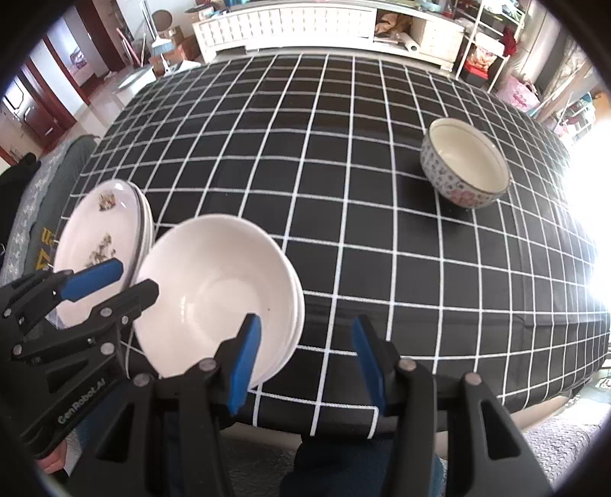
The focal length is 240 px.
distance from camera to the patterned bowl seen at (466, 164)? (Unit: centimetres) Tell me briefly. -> Around 19.8cm.
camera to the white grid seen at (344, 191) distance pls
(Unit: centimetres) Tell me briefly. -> Maybe 21.2cm.
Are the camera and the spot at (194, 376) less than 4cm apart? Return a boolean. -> False
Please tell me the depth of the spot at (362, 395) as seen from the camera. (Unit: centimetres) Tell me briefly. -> Estimated at 15.7cm.
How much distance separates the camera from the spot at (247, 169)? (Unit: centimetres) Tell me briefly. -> 22.5cm from the camera.
